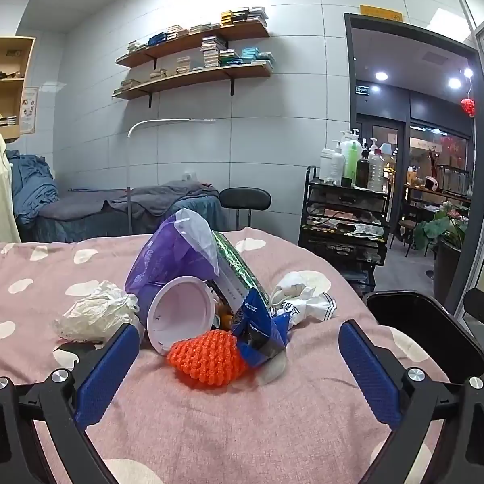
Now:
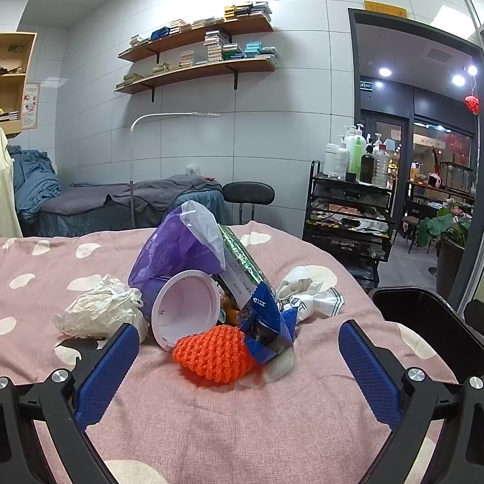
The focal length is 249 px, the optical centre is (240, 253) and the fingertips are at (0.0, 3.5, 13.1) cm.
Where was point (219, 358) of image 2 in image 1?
[212, 361]
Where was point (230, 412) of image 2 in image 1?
[223, 413]
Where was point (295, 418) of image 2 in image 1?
[285, 420]
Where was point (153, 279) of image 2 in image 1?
[148, 285]
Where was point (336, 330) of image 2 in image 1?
[331, 333]
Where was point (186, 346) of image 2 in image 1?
[181, 350]
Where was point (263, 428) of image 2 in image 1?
[255, 429]
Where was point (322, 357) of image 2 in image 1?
[314, 361]
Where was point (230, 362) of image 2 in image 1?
[223, 366]
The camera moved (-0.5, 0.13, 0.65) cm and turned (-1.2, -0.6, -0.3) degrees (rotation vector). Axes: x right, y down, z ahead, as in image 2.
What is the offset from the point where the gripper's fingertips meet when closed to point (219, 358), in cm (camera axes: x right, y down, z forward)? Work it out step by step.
In image 1: (212, 361)
Lens distortion: small
Without the rotation = (212, 361) rotated by (1.2, 0.6, 0.3) degrees = (214, 355)
Disparity in x = 214 − 219 = -5 px, too small to triangulate
Depth ≈ 18.9 cm
Right of the camera ≈ -1.7 cm
Down from the camera ≈ 8.5 cm
From the fingertips = (right, down, depth) − fingertips = (-1.7, 8.5, 18.9) − (0.0, 3.5, 13.1) = (-1.7, 5.0, 5.8) cm
Between the fingers? no
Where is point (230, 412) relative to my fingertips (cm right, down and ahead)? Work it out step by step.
In image 1: (223, 413)
Lens distortion: too large to triangulate
Depth ≈ 15.8 cm
Right of the camera ≈ -0.7 cm
Down from the camera ≈ 11.9 cm
From the fingertips = (right, down, depth) − fingertips = (-0.7, 11.9, 15.8) − (0.0, 3.5, 13.1) = (-0.7, 8.4, 2.7) cm
Between the fingers? no
